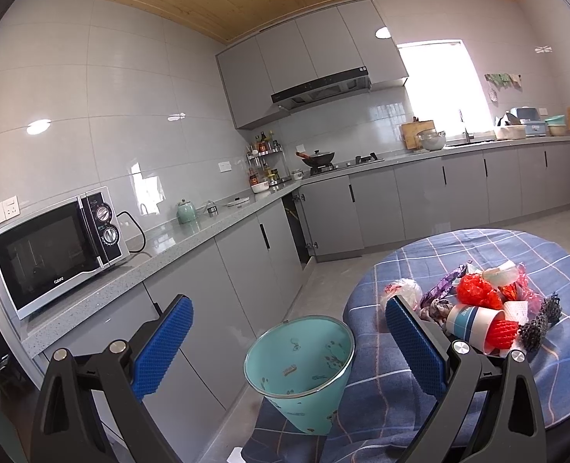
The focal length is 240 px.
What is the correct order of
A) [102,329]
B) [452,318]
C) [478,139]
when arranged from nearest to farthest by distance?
[452,318] < [102,329] < [478,139]

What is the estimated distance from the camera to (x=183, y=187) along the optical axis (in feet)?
5.20

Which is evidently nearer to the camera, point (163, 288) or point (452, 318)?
point (452, 318)

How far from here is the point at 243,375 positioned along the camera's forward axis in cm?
94.6

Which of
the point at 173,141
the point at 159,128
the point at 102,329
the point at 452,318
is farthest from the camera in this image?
the point at 173,141

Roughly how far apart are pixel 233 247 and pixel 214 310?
308 millimetres

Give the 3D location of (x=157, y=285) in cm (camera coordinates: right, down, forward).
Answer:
(-40.0, 16.9, 65.9)

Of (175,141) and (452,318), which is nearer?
(452,318)

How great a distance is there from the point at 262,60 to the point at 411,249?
7.612ft

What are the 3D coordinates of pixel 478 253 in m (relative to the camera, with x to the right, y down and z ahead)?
(0.504, 0.059, 0.469)

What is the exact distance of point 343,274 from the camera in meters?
1.86

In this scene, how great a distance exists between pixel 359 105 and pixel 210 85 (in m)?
1.52

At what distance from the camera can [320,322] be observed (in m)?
0.49

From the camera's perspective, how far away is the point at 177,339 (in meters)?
0.09

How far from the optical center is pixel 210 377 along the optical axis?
0.76 m

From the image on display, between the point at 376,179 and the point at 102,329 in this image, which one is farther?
the point at 376,179

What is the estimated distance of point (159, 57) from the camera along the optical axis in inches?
53.20

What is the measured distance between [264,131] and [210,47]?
4.074 feet

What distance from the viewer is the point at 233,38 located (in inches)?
86.64

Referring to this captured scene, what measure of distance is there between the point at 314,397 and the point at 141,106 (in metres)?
1.77

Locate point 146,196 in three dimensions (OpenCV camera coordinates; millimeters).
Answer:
(-845, -213, 1277)

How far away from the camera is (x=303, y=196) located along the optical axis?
2.06m

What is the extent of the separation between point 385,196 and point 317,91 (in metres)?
1.18
